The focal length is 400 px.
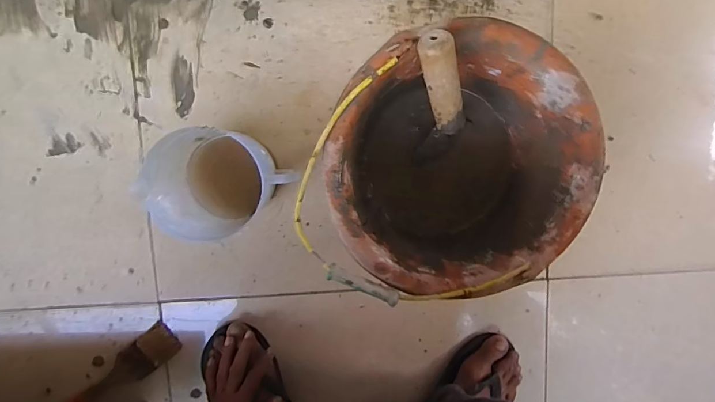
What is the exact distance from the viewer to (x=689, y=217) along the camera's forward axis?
0.595 m

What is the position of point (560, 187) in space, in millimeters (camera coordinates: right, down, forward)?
(233, -15, 444)

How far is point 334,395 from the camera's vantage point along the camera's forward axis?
0.630 m

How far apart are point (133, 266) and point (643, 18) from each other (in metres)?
0.841

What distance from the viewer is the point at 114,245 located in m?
0.578

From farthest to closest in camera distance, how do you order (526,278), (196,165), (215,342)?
(215,342), (196,165), (526,278)

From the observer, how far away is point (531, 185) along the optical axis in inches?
19.68

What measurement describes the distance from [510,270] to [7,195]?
0.658 m

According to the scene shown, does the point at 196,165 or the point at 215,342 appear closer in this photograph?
the point at 196,165

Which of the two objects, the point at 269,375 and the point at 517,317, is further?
the point at 517,317

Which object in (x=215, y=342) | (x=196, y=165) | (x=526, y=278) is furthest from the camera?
(x=215, y=342)

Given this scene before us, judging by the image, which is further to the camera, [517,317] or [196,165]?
[517,317]

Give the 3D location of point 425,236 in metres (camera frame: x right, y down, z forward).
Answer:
(0.091, 0.047, 0.524)

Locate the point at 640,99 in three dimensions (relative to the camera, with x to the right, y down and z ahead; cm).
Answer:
(43.4, -15.6, 59.0)

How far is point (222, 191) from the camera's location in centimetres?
54.1

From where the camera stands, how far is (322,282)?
23.50 inches

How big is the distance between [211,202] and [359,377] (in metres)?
0.358

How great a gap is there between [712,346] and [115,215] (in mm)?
959

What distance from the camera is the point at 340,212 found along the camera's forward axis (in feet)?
1.305

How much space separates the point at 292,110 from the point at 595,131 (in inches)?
15.38

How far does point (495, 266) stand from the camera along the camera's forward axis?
434mm

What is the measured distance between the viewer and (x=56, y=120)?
0.549 metres

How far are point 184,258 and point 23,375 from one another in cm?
29.7
